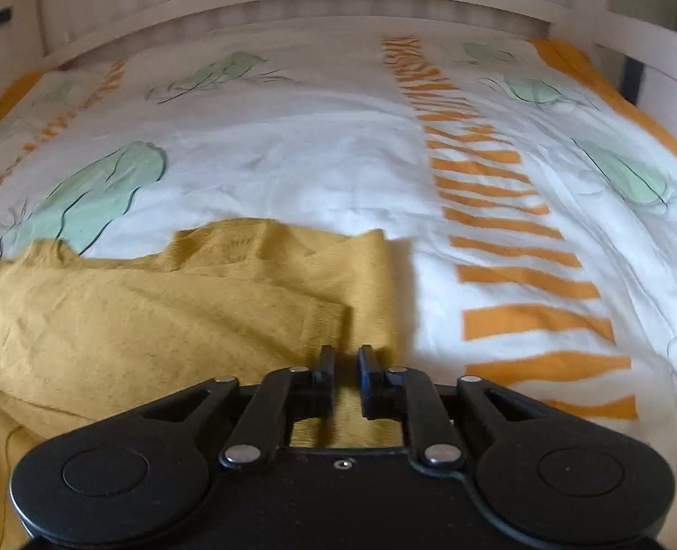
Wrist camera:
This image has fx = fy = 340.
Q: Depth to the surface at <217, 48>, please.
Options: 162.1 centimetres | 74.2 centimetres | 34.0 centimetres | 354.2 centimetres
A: 74.2 centimetres
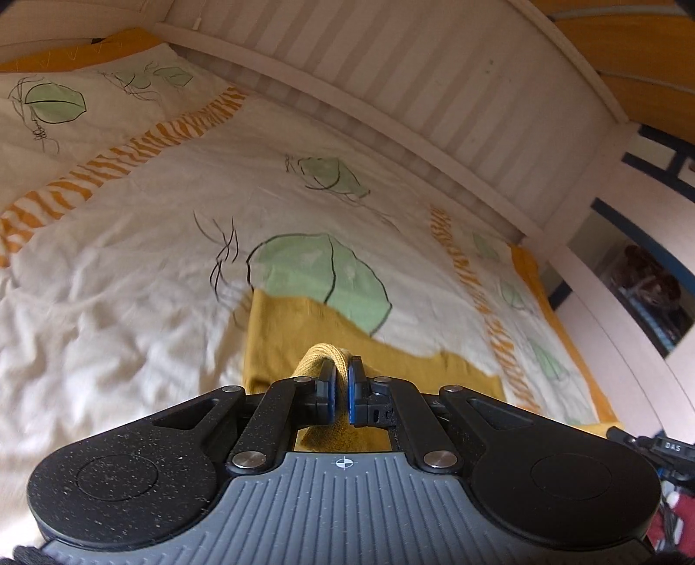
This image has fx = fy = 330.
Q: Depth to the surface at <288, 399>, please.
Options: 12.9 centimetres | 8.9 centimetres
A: 8.9 centimetres
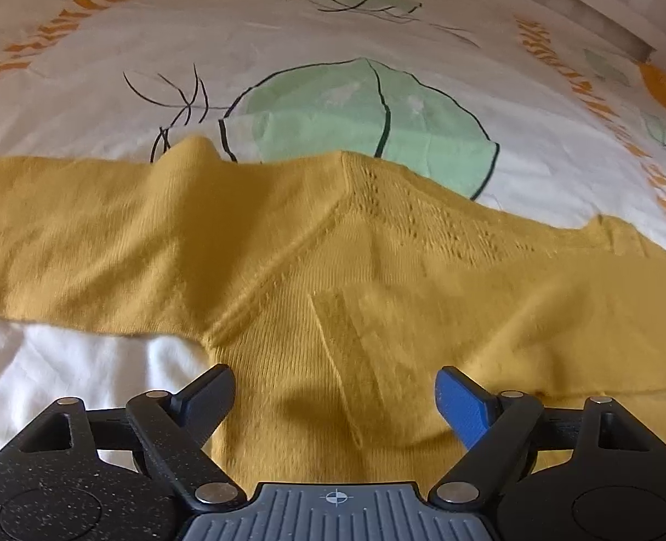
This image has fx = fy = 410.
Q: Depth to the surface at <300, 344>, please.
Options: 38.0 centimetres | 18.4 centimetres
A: 18.4 centimetres
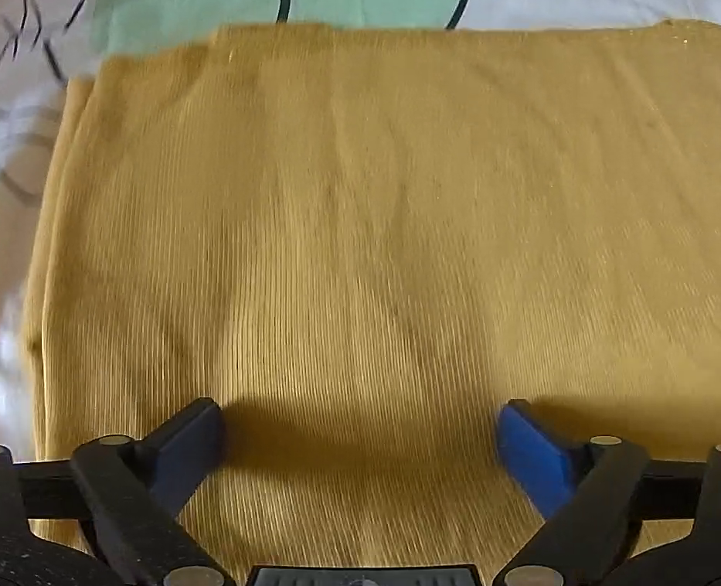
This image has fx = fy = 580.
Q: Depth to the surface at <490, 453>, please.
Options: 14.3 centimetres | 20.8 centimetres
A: 14.3 centimetres
